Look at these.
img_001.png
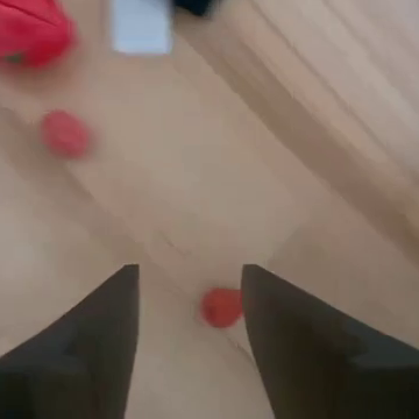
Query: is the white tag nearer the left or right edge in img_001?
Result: left
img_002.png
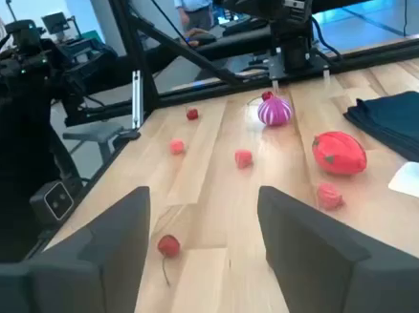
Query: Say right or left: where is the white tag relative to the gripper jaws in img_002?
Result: right
